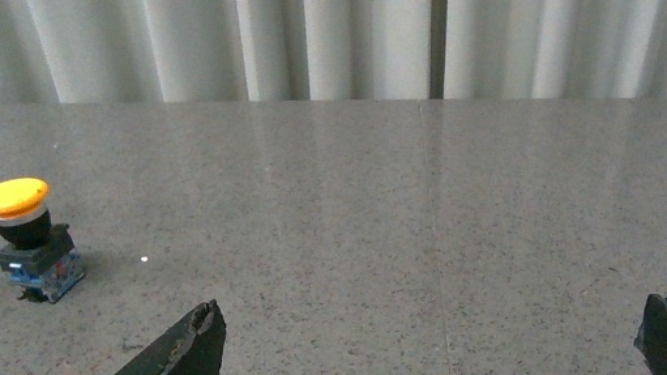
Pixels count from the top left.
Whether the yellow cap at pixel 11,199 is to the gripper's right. no
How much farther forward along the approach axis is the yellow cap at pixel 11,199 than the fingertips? 19.4 cm from the fingertips.
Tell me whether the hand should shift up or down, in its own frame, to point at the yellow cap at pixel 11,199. Move down.
